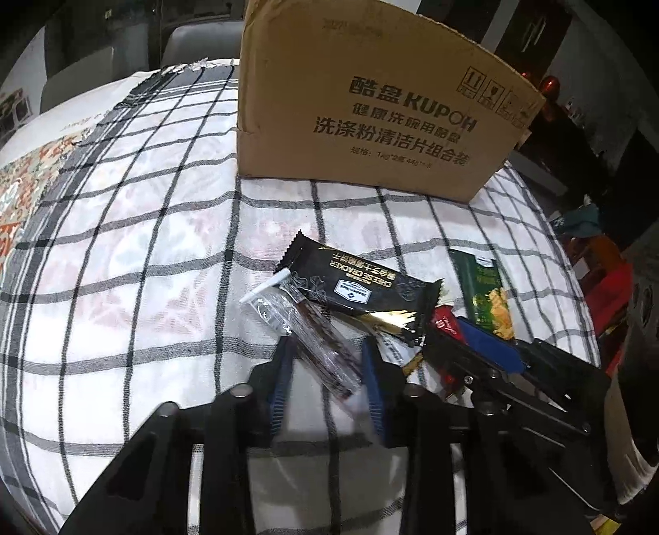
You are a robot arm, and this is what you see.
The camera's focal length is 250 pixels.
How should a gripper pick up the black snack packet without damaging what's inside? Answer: Grip it gently by its edges so the contents aren't crushed.
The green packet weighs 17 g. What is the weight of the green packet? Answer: The green packet weighs 17 g.
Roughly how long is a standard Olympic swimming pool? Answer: 50 metres
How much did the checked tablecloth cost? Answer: The photo can't tell.
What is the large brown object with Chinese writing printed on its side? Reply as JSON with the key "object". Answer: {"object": "cardboard box"}
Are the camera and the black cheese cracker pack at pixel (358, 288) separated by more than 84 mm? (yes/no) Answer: yes
